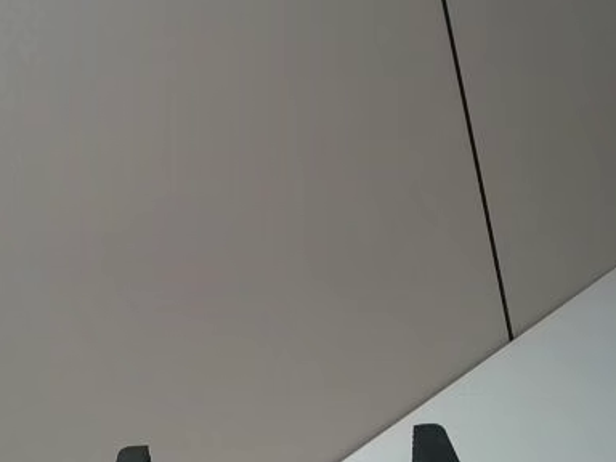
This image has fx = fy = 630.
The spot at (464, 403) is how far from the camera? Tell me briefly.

Depth: 46.8 centimetres.

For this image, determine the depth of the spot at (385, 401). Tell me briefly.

Looks like 46.3 centimetres.

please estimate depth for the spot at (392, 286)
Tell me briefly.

45.7 centimetres or so.

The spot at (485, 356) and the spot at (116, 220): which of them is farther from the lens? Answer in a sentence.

That's the spot at (485, 356).

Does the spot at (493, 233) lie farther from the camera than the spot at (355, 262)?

Yes

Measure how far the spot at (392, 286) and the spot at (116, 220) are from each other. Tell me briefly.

Around 20.7 centimetres.

